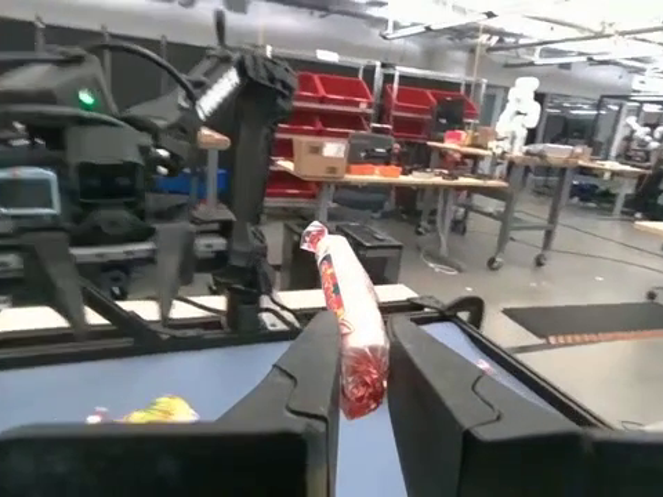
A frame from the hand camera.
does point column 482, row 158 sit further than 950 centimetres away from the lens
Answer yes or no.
No

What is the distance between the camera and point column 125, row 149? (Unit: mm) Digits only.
312

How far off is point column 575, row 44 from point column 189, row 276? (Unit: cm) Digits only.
599.1

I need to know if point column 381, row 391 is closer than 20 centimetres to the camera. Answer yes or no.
Yes

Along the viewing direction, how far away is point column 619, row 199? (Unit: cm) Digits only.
525.7

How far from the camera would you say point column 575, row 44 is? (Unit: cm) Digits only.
507.7

